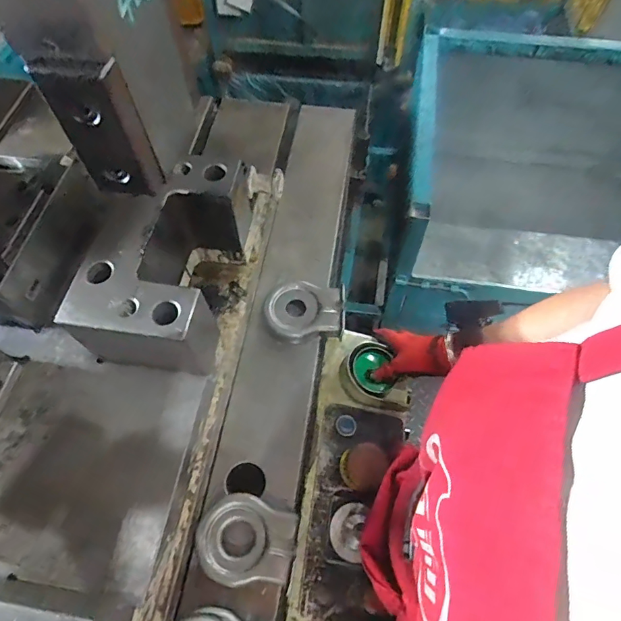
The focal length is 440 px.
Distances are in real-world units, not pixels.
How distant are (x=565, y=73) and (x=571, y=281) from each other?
1.606ft

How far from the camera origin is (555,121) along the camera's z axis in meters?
1.106

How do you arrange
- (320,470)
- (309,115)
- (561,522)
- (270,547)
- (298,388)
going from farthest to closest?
(309,115) > (298,388) > (320,470) > (270,547) > (561,522)

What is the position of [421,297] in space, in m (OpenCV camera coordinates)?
(0.267, -0.032, 1.058)

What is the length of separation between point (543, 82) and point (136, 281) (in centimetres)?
105.8

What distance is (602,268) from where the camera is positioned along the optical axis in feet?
3.641

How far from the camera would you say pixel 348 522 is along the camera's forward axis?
560mm

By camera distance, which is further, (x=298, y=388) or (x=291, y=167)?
(x=291, y=167)

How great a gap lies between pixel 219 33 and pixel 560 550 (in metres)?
1.925

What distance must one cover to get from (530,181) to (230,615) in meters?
1.264

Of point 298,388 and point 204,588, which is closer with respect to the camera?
point 204,588

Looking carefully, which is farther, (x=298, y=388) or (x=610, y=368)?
(x=298, y=388)

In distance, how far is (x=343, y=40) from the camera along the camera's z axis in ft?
5.203

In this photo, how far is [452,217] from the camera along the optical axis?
1.418 meters

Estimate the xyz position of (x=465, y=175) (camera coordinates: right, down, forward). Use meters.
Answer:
(0.470, -0.410, 1.334)

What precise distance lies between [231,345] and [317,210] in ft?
1.925

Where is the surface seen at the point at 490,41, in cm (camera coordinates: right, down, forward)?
(41.2, -61.6, 100.7)

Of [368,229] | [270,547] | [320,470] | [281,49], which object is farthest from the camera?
[368,229]

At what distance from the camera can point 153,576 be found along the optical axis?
0.424 meters

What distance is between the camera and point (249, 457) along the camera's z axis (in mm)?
602

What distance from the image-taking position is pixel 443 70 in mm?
1197

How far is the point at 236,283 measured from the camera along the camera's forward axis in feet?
2.199

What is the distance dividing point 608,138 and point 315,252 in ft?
2.715
